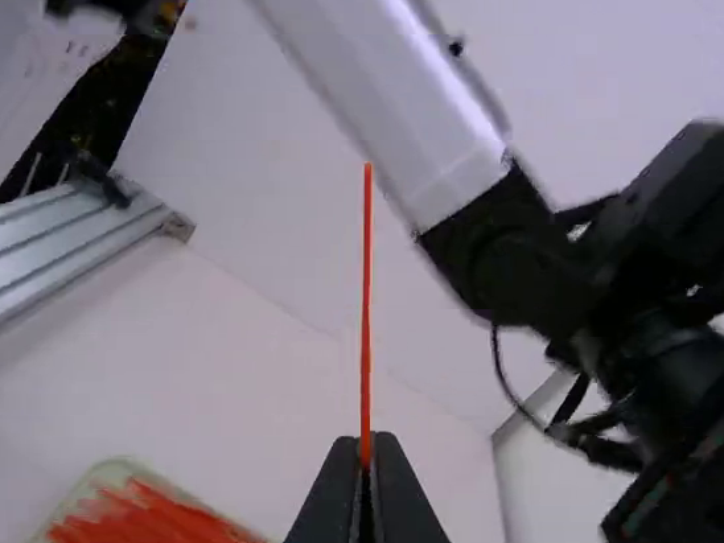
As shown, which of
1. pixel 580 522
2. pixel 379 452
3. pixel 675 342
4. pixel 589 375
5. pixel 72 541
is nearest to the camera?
pixel 379 452

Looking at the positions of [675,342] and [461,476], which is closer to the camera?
[675,342]

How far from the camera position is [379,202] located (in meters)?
0.776

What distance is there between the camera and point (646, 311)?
22.1 cm

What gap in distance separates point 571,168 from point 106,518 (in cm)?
68.8

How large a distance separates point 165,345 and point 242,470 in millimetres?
185

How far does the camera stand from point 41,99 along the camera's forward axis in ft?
0.928

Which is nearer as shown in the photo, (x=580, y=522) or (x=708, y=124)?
(x=708, y=124)

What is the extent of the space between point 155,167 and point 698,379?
0.783 metres

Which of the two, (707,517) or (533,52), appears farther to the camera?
(533,52)

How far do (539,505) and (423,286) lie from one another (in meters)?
0.360

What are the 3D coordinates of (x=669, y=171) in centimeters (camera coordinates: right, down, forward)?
(12.8, -4.2, 21.3)

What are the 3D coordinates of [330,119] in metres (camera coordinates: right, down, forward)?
(-0.044, -0.217, 0.741)

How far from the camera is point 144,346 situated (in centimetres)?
61.2

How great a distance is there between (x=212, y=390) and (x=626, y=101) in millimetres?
653

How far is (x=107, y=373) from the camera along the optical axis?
0.553 metres

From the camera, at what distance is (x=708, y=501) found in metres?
0.158

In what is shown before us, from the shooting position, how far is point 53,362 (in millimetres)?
524

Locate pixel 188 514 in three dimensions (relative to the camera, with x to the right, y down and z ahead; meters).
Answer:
(-0.160, 0.224, 0.475)

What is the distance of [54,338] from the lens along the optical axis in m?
0.548

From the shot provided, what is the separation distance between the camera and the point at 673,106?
681 mm

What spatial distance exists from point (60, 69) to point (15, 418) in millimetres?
337

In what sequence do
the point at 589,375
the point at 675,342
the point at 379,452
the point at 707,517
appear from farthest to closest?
the point at 589,375 > the point at 675,342 > the point at 707,517 > the point at 379,452
